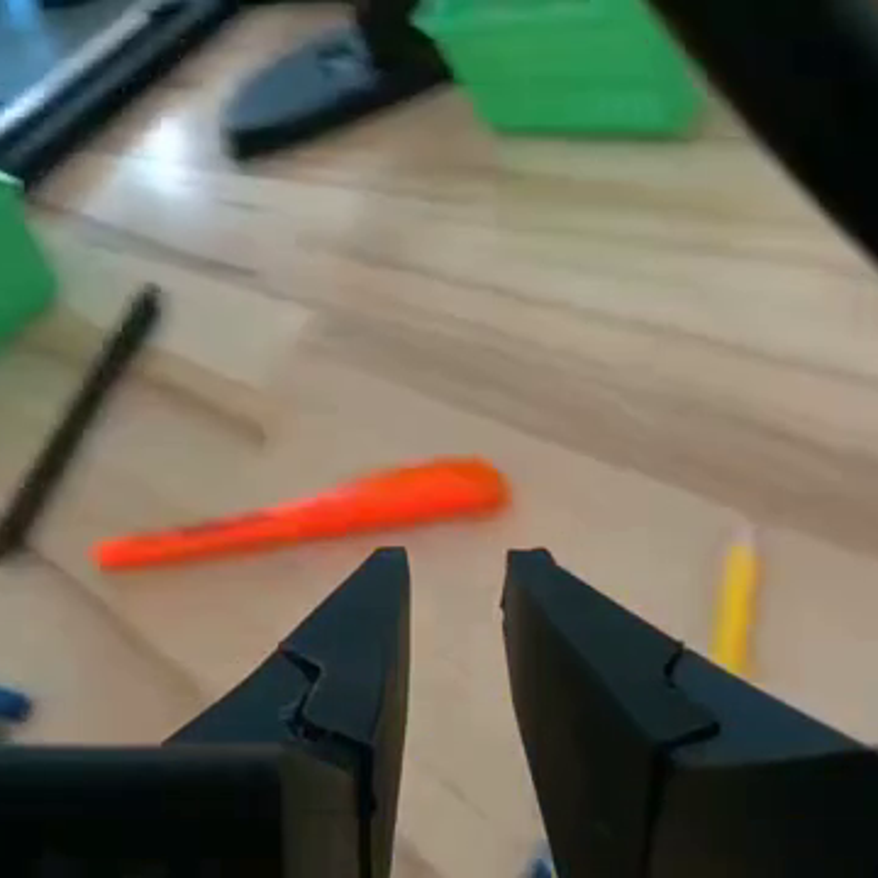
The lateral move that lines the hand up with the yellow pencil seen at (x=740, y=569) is 7.1 cm to the right.
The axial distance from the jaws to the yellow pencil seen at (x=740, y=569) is 6.5 cm.
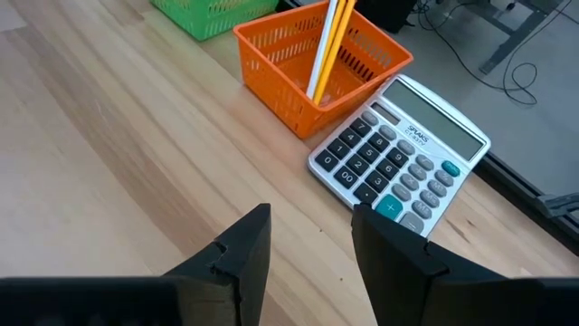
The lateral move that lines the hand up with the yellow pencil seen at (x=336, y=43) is 4.0 cm to the right.
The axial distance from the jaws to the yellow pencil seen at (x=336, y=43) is 22.9 cm.
